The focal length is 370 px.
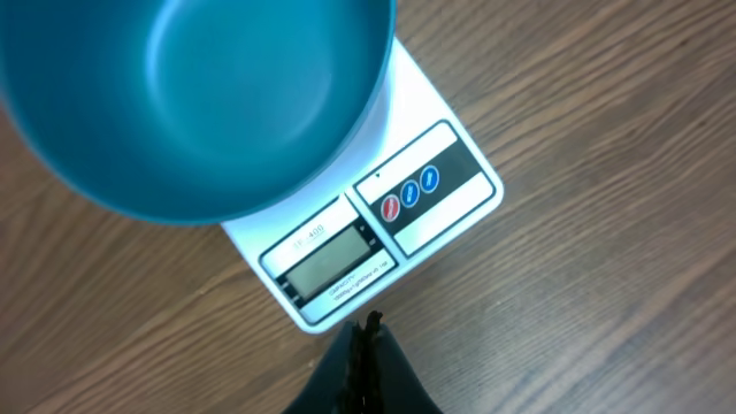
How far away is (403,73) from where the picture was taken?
220 mm

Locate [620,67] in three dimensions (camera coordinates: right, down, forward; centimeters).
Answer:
(15.7, -8.8, 23.1)

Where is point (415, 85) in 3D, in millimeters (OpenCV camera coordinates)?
(27, -72, 220)

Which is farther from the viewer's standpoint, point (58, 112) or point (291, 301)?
point (291, 301)

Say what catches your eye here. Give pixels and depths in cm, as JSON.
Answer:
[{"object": "display", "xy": [329, 269], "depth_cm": 22.9}]

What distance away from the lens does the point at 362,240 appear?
22.7 centimetres

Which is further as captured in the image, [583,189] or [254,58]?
[583,189]

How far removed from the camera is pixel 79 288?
0.263m

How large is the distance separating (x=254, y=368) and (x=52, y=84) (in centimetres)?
19.7

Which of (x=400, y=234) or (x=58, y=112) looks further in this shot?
(x=400, y=234)

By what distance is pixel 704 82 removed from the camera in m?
0.227

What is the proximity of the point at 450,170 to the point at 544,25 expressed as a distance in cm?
11.3

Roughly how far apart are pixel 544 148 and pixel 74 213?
324mm

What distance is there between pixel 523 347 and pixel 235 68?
24.4cm

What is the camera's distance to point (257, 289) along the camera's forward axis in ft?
0.826

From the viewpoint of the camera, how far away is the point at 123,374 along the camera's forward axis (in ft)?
0.854

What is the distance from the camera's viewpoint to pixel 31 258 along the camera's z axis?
266mm

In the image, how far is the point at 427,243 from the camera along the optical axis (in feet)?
0.745
